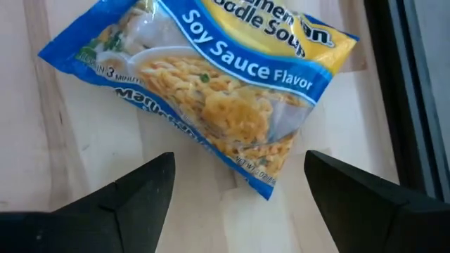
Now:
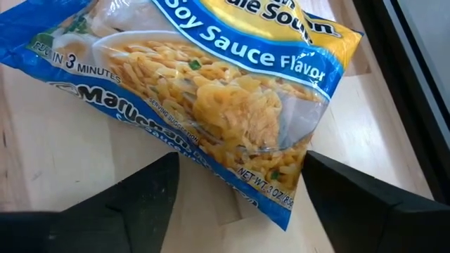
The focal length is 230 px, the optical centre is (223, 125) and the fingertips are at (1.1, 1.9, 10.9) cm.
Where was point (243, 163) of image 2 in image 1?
[238, 153]
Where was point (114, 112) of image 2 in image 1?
[141, 105]
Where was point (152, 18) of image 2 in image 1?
[171, 34]
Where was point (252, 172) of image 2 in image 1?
[245, 159]
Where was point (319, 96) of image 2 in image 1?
[305, 102]
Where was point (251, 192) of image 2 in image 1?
[243, 173]
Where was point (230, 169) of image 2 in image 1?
[228, 156]
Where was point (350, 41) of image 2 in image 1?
[343, 49]
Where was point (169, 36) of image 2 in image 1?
[185, 52]
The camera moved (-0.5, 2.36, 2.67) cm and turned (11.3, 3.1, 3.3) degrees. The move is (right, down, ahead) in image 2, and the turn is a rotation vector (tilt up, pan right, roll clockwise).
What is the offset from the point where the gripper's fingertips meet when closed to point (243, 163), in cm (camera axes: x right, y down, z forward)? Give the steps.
Same point in image 1: (238, 153)
Lens distortion: small
Corrected for the turn = (238, 153) rotated by (-11.3, -3.1, -3.3) degrees = (229, 200)
Parallax in y = 200 − 163 = 37 px
Pixels from centre = 200 − 125 = 75 px
Depth = (focal length × move down − pixels from centre × move ahead) / parallax = (230 × 2.36 − 75 × 2.67) / 37 = (542.8 − 200.25) / 37 = 342.55 / 37 = 9.3 cm
Right of the camera = (x − centre x) × depth / focal length = (243 − 223) × 9.3 / 230 = 0.8 cm
Down from the camera = (y − centre y) × depth / focal length = (163 − 125) × 9.3 / 230 = 1.5 cm
Offset = (right, down, depth) − fingertips = (0.8, 1.5, 9.3) − (1.1, 1.9, 10.9) = (-0.3, -0.4, -1.6) cm
If I closed now, would that point be between the fingertips? yes
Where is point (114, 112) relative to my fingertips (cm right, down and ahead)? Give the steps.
Same point in image 1: (141, 105)
Lens distortion: small
Corrected for the turn = (141, 105) rotated by (-11.3, -3.1, -3.3) degrees = (127, 156)
Parallax in y = 156 − 112 = 44 px
Pixels from centre = 156 − 125 = 31 px
Depth = (focal length × move down − pixels from centre × move ahead) / parallax = (230 × 2.36 − 31 × 2.67) / 44 = (542.8 − 82.77) / 44 = 460.03 / 44 = 10.5 cm
Right of the camera = (x − centre x) × depth / focal length = (114 − 223) × 10.5 / 230 = -5.0 cm
Down from the camera = (y − centre y) × depth / focal length = (112 − 125) × 10.5 / 230 = -0.6 cm
Offset = (right, down, depth) − fingertips = (-5.0, -0.6, 10.5) − (1.1, 1.9, 10.9) = (-6.1, -2.5, -0.4) cm
If I closed now, would that point be between the fingertips? no
